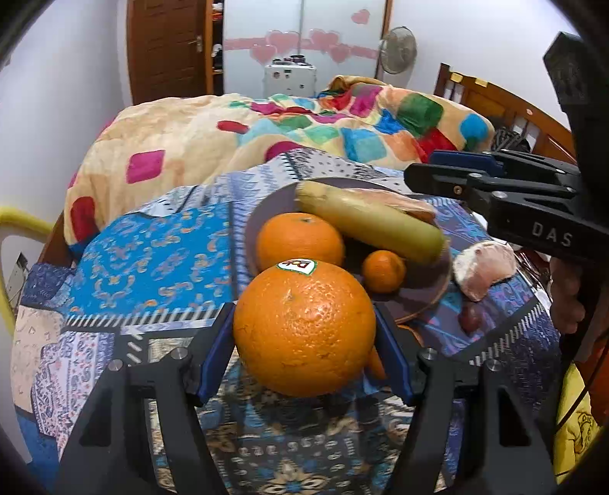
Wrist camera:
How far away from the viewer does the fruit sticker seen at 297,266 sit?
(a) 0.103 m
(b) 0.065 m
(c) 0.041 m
a
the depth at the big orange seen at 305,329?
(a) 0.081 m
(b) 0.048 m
a
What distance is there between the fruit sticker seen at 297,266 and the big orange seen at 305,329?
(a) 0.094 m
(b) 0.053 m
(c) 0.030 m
c
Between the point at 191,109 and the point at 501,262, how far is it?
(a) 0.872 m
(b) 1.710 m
a
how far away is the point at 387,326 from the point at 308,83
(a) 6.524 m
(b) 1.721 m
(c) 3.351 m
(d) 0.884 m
b
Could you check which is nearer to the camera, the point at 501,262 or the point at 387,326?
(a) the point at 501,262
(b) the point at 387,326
b
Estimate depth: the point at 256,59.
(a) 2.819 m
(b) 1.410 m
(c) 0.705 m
b
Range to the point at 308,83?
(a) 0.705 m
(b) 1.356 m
b
